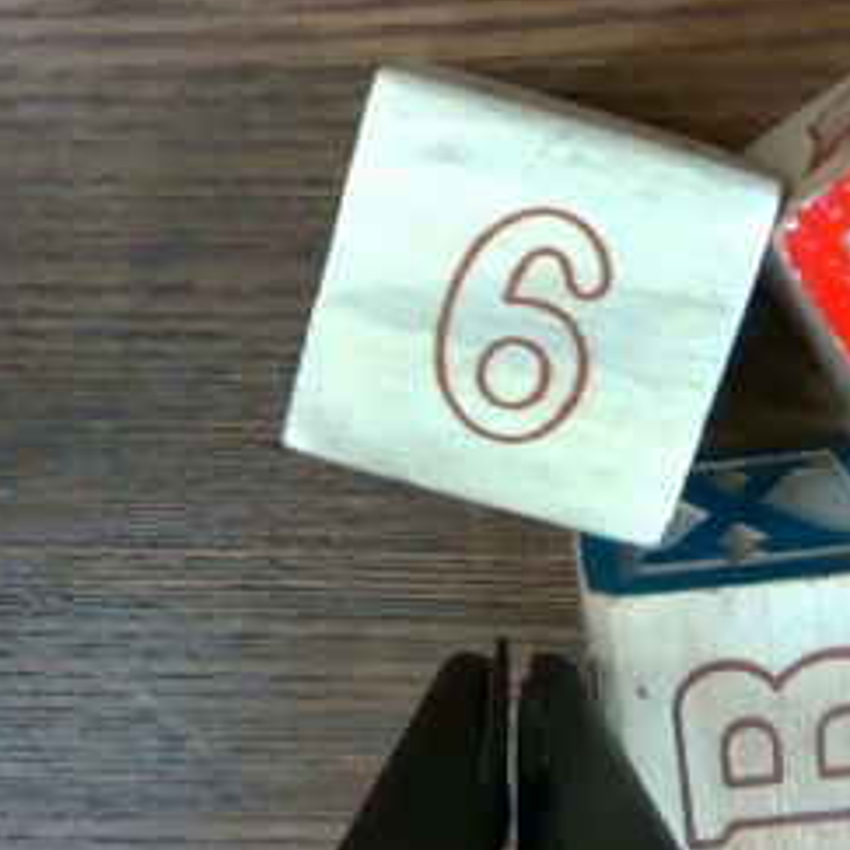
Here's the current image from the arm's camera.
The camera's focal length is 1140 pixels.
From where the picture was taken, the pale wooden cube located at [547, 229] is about 3.2 inches away.
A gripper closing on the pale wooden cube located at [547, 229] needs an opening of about 1.2 inches.
